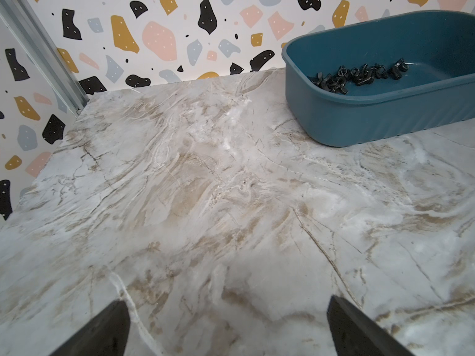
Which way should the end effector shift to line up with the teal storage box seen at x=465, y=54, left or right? Right.
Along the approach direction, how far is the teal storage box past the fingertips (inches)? Approximately 10.0 in.
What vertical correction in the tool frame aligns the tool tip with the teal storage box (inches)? 4.6 in up.
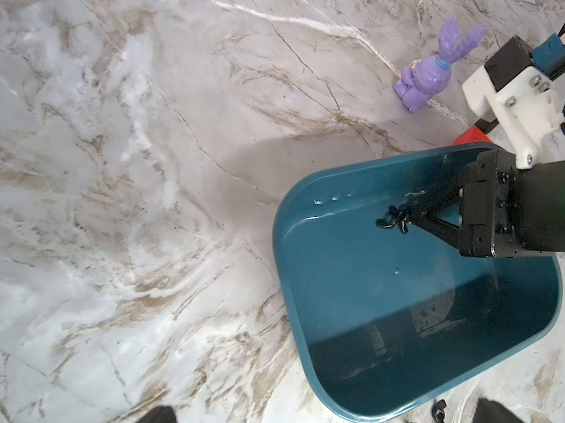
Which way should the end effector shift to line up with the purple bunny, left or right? Right.
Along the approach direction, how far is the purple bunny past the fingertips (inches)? Approximately 10.3 in.
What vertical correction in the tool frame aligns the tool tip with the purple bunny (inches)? 3.4 in up.
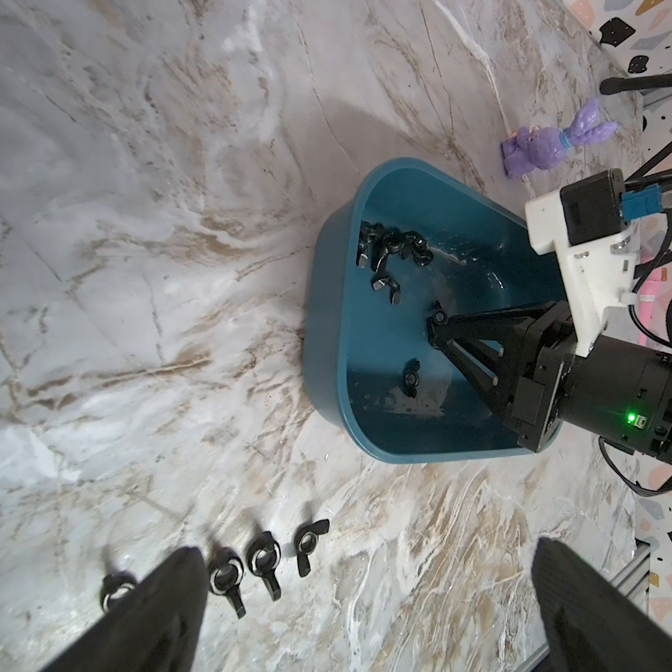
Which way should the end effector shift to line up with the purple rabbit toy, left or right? Right.
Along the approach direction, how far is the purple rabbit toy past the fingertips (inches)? Approximately 12.6 in.
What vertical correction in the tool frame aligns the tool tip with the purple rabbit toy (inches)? 3.4 in up.
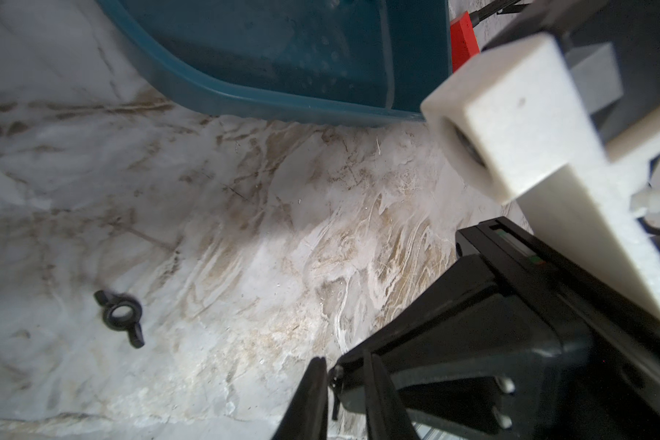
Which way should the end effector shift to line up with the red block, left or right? Right.
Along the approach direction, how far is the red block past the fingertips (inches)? Approximately 12.4 in.
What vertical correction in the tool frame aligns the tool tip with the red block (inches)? 5.5 in up.
